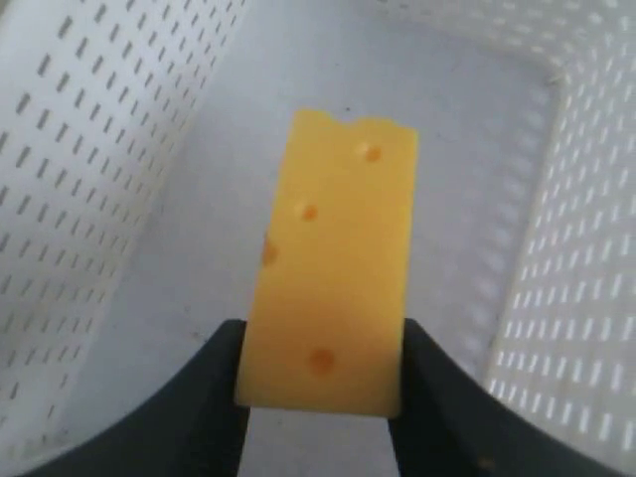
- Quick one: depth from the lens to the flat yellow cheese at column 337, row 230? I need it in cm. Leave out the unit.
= 10.8
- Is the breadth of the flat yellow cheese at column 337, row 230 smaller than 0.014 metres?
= No
